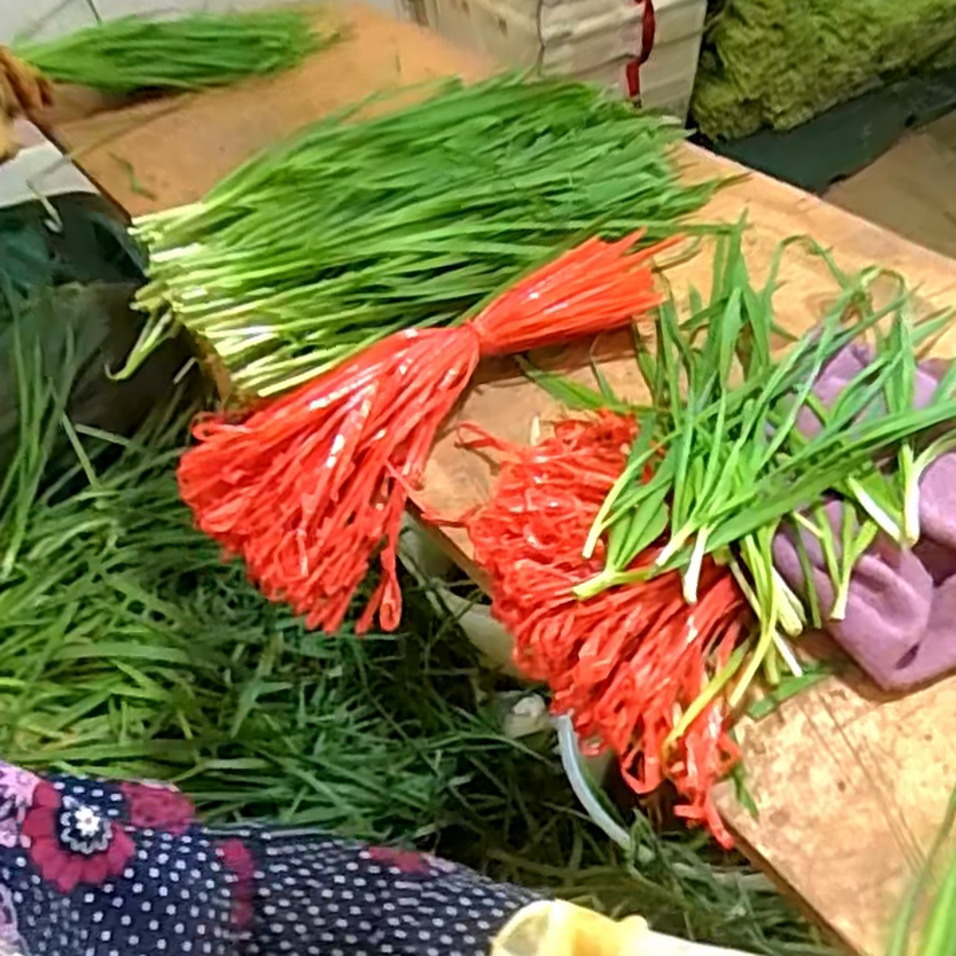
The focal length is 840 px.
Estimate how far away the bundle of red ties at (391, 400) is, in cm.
55.2
